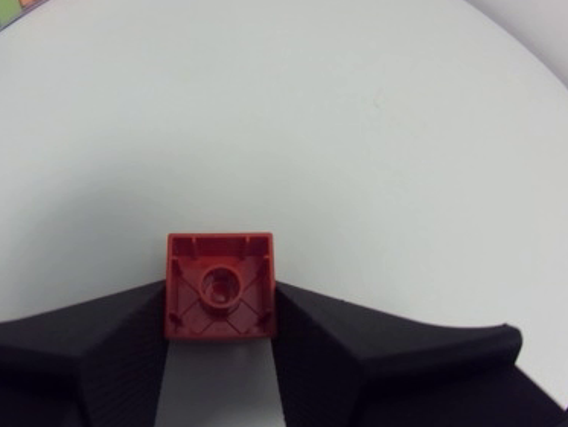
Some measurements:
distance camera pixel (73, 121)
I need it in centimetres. 13.4
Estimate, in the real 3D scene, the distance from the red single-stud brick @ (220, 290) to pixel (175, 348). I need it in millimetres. 26
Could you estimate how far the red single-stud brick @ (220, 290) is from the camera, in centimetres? 10.6
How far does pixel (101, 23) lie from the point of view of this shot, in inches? 6.6
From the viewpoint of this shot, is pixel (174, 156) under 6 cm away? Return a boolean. false
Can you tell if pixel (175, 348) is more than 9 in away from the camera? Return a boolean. false
